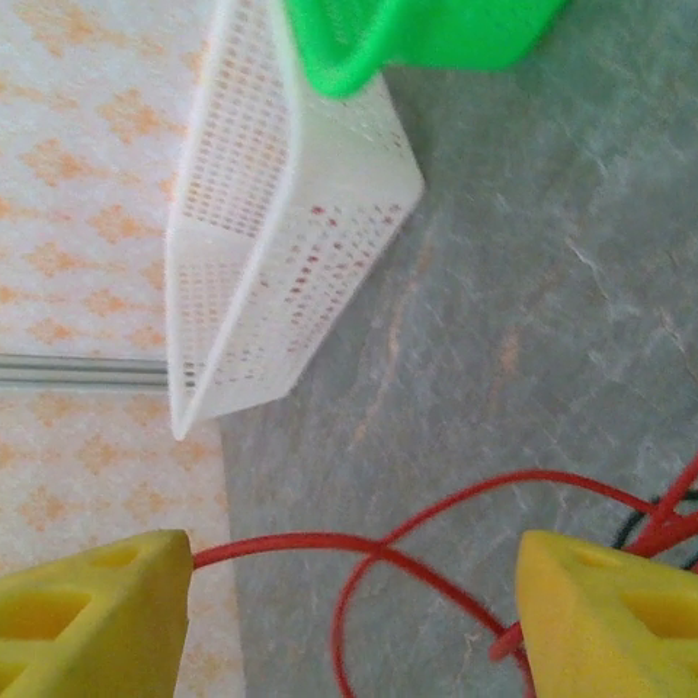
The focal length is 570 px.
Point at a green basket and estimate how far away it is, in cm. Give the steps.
Position in the image: (345, 37)
Edges: (298, 48), (528, 48)
Size in pixels = 528 − 298 = 230 px
True size ≈ 11.3 cm
Distance from the camera = focal length × true size / size in pixels = 570 × 11.3 / 230 = 28.0 cm
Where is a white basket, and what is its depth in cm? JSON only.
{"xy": [300, 182], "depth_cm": 28.0}
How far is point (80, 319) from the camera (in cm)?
74.5
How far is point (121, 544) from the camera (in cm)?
8.4
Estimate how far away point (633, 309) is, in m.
0.222
